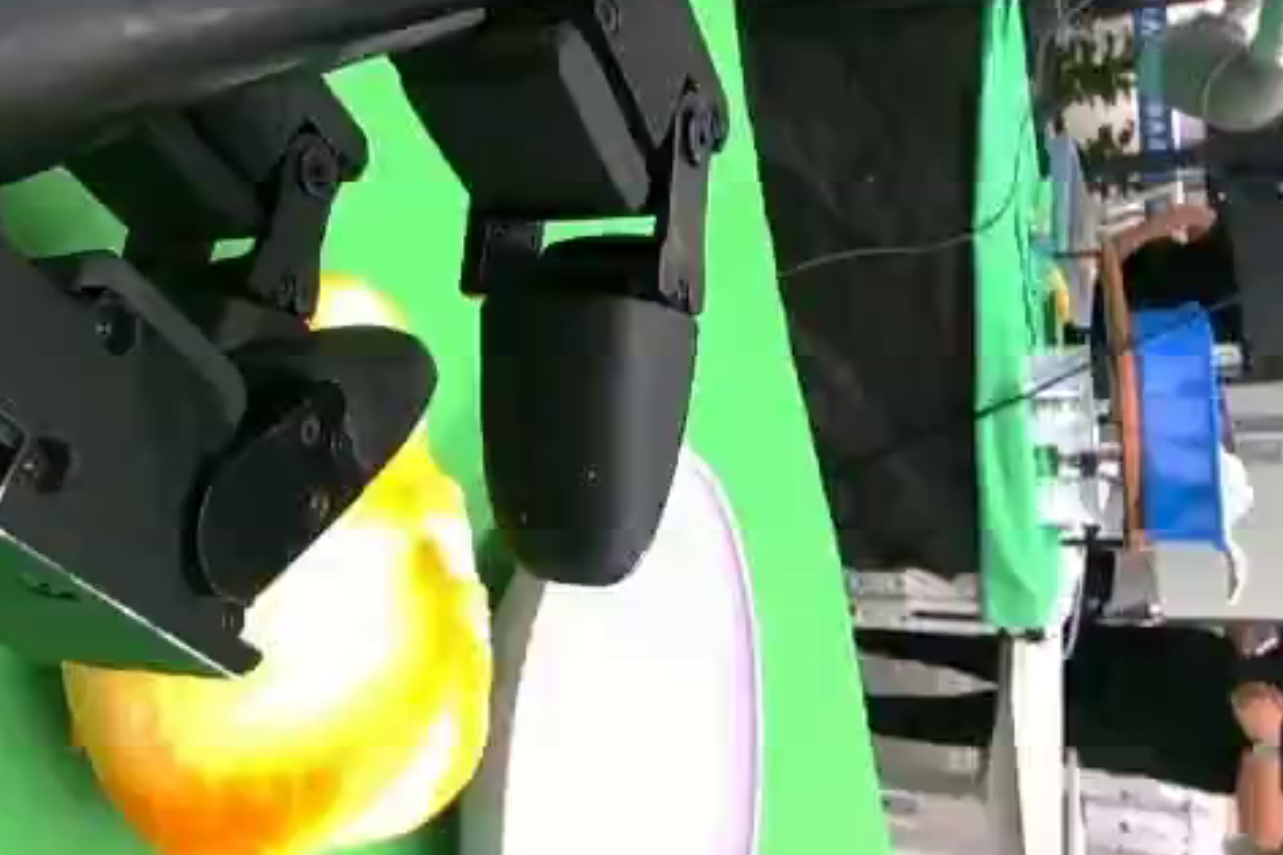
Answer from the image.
[request] Measure longest side of the blue bin at (1175, 337).
a) 81.6 cm
b) 13.6 cm
c) 44.9 cm
d) 24.7 cm
[reply] d) 24.7 cm
